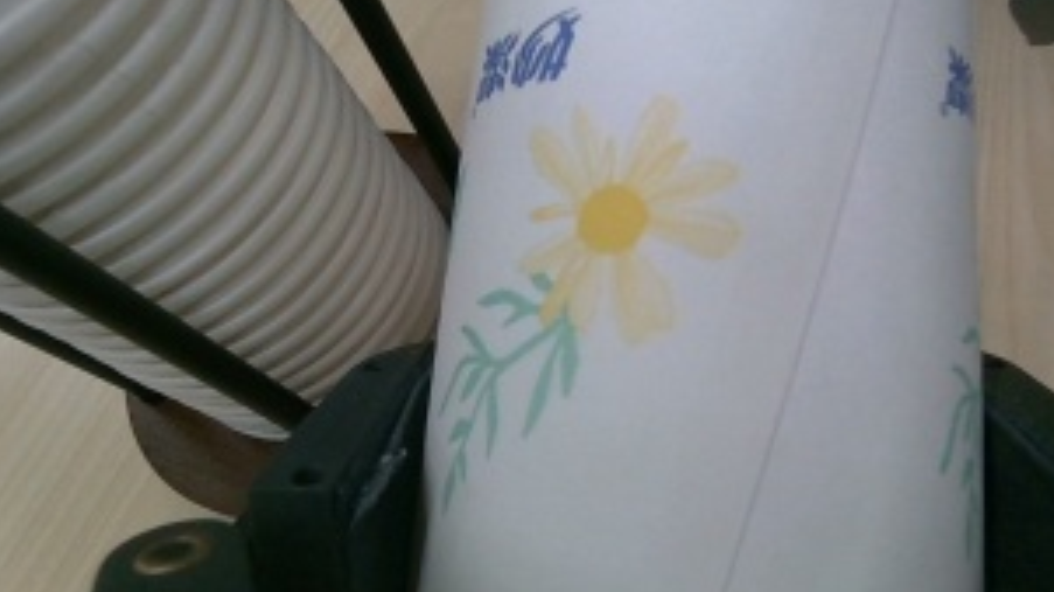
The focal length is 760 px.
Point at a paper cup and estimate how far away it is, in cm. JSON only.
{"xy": [702, 586], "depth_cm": 5.5}
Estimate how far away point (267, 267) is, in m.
0.127
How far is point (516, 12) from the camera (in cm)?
6.3
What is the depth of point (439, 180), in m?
0.192
